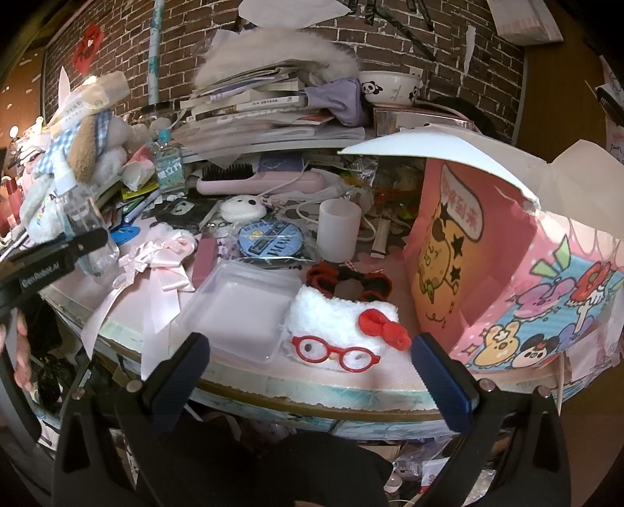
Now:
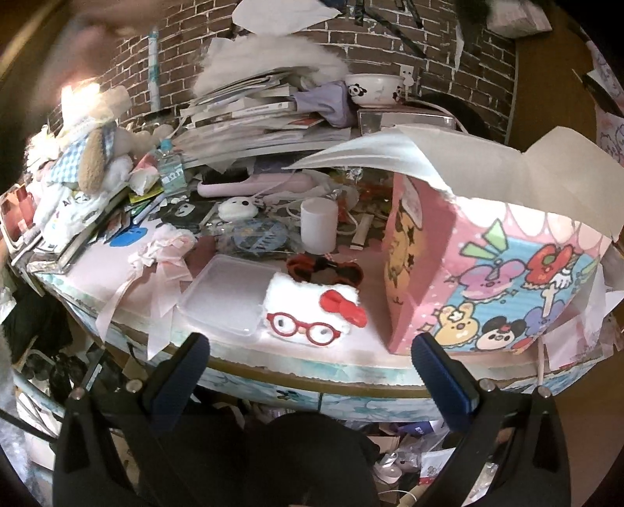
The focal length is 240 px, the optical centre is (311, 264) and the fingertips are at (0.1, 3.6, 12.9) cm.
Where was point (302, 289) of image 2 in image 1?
[336, 307]
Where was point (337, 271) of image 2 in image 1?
[363, 283]
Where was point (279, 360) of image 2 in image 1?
[303, 389]
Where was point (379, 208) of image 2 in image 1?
[395, 213]
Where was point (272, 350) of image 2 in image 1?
[292, 376]
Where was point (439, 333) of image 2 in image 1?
[482, 354]
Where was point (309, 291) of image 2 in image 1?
[344, 310]
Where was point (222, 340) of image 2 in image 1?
[235, 366]
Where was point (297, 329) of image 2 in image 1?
[329, 355]
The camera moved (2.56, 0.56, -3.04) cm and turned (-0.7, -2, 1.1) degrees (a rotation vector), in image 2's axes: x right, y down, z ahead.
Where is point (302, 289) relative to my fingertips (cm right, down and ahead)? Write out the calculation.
In image 1: (336, 307)
Lens distortion: small
Without the rotation = (336, 307) rotated by (0.7, 2, -1.1) degrees = (345, 304)
Disparity in x = 345 - 302 = 43 px
Pixels from centre = 345 - 311 = 34 px
Depth = (focal length × move right - pixels from centre × move ahead) / disparity = (240 × 2.56 - 34 × (-3.04)) / 43 = (614.4 - (-103.36)) / 43 = 717.76 / 43 = 16.7 cm
Right of the camera = (x - centre x) × depth / focal length = (302 - 311) × 16.7 / 240 = -0.6 cm
Down from the camera = (y - centre y) × depth / focal length = (289 - 264) × 16.7 / 240 = 1.7 cm
From the fingertips = (right, down, depth) - fingertips = (-0.6, 1.7, 16.7) - (0.1, 3.6, 12.9) = (-0.7, -1.9, 3.8) cm
Is that point where the fingertips would close? no
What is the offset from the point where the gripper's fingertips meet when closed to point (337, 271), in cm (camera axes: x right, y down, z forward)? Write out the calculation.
In image 1: (363, 283)
Lens distortion: small
Without the rotation = (363, 283) rotated by (0.7, 2, -1.1) degrees = (372, 279)
Disparity in x = 372 - 337 = 35 px
Pixels from centre = 372 - 311 = 61 px
Depth = (focal length × move right - pixels from centre × move ahead) / disparity = (240 × 2.56 - 61 × (-3.04)) / 35 = (614.4 - (-185.44)) / 35 = 799.84 / 35 = 22.9 cm
Right of the camera = (x - centre x) × depth / focal length = (337 - 311) × 22.9 / 240 = 2.5 cm
Down from the camera = (y - centre y) × depth / focal length = (271 - 264) × 22.9 / 240 = 0.7 cm
From the fingertips = (right, down, depth) - fingertips = (2.5, 0.7, 22.9) - (0.1, 3.6, 12.9) = (2.4, -2.9, 10.0) cm
Is that point where the fingertips would close? no
